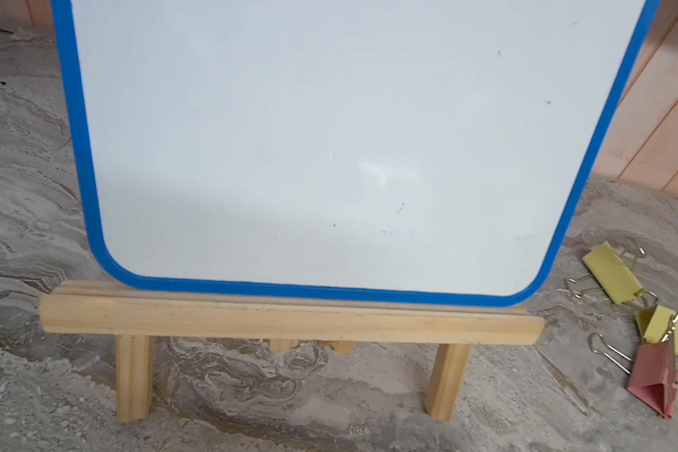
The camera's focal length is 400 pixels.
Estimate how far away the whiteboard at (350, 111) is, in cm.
15.2
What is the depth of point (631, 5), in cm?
14.9
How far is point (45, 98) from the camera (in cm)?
34.2
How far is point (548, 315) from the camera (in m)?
0.327
